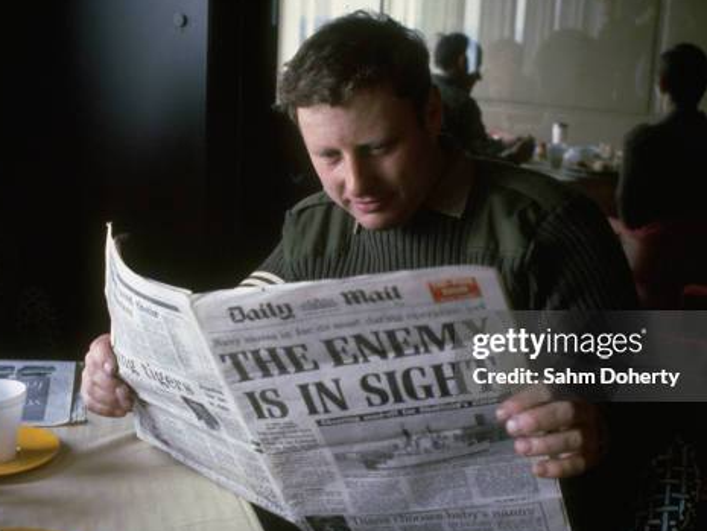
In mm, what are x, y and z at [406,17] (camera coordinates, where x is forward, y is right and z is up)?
(5921, 375, 1747)

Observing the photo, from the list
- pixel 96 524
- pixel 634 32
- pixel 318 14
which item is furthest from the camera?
pixel 634 32

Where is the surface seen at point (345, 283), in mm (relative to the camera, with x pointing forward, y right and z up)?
(757, -7, -16)

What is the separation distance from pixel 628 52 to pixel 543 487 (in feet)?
16.2

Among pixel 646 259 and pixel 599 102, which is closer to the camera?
pixel 646 259

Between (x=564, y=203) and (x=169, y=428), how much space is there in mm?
602

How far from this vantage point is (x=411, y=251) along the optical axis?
1270 mm

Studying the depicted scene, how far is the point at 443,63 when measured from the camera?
3791 millimetres

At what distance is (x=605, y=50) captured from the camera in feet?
17.6

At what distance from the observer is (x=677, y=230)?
250 cm

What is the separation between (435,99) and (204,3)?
1171 mm

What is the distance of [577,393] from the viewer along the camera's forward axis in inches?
41.6

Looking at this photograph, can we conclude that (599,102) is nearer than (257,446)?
No

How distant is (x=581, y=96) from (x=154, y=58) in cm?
384

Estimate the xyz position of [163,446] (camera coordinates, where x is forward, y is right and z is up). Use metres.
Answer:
(1.04, -0.23, -0.22)

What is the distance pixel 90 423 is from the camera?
1.12m

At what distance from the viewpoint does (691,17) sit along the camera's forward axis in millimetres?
4957

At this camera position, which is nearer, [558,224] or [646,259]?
[558,224]

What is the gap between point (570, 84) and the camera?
5.51m

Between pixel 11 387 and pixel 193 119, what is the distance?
137 cm

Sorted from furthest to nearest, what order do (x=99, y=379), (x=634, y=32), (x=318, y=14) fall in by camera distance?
(x=634, y=32), (x=318, y=14), (x=99, y=379)

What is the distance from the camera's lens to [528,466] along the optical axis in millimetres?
849

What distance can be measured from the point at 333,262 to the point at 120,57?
1212 mm
